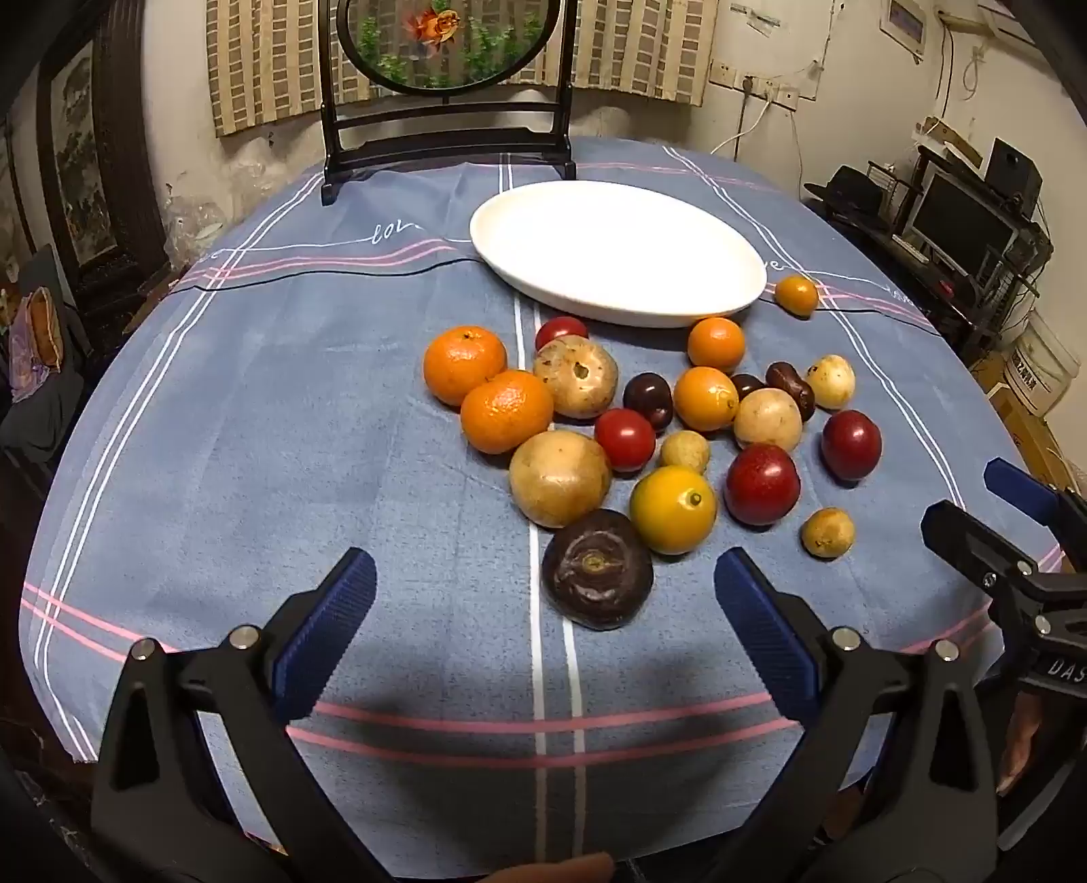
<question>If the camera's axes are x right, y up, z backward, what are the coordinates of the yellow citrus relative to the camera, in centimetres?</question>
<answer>(5.1, -3.0, -15.6)</answer>
